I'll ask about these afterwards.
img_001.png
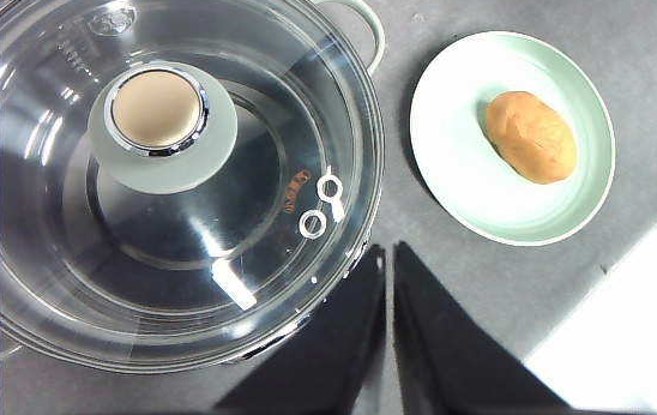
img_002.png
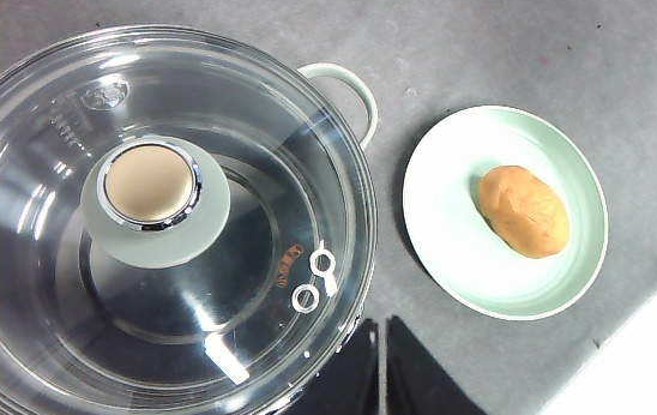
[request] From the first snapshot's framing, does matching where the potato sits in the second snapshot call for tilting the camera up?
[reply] yes
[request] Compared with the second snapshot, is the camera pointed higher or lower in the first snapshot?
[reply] lower
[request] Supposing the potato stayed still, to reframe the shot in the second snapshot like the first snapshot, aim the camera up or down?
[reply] down
